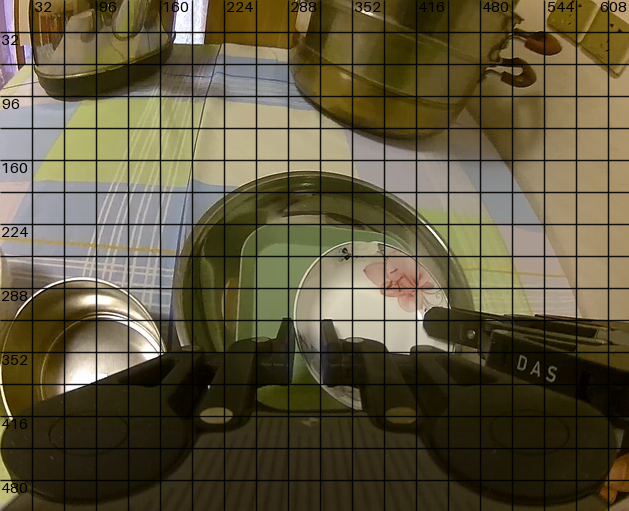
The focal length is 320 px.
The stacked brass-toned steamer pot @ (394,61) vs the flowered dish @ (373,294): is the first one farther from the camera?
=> yes
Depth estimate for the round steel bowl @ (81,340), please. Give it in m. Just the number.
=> 0.169
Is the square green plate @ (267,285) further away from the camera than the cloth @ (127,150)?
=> no
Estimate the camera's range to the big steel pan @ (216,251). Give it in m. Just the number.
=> 0.207
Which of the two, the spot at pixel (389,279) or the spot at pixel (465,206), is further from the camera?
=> spot at pixel (465,206)
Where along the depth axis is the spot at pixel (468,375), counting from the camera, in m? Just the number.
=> 0.075
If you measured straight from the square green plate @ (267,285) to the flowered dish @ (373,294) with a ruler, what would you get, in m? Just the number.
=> 0.079
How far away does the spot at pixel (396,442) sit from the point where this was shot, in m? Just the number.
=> 0.051
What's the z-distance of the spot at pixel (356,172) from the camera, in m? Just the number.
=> 0.321
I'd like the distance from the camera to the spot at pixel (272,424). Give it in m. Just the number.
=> 0.057
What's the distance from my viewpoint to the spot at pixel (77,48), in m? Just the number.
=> 0.231
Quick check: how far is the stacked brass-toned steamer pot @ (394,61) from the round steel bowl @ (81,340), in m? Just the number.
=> 0.374
